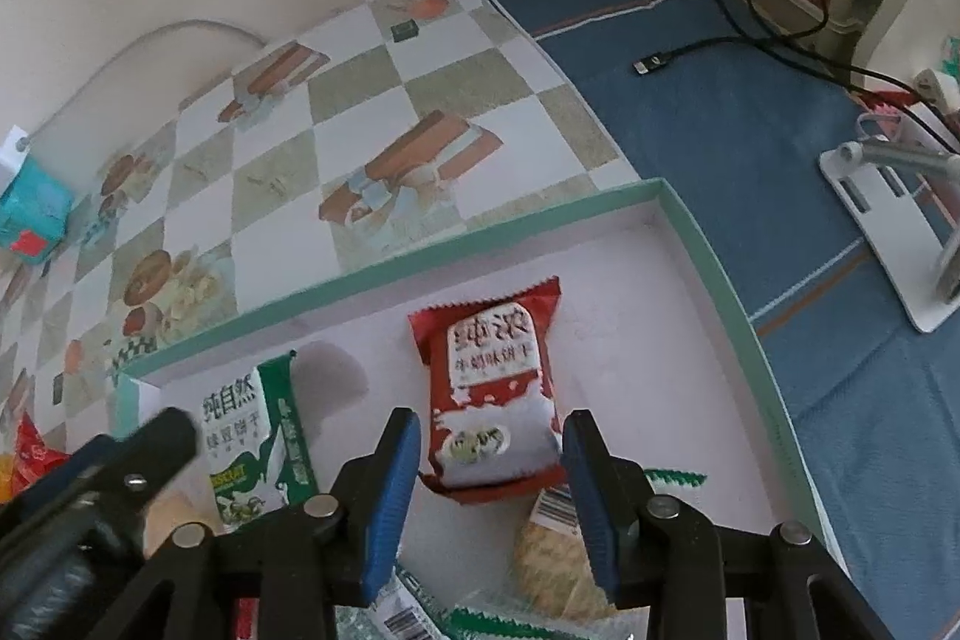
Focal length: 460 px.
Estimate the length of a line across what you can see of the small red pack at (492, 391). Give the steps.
Physical size ≈ 4.1 cm
Endpoints: (429, 397), (552, 386)
Apparent size = √((552 - 429)² + (397 - 386)²) = 123 px
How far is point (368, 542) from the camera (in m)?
0.071
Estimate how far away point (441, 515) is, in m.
0.162
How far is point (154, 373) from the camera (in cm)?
19.6
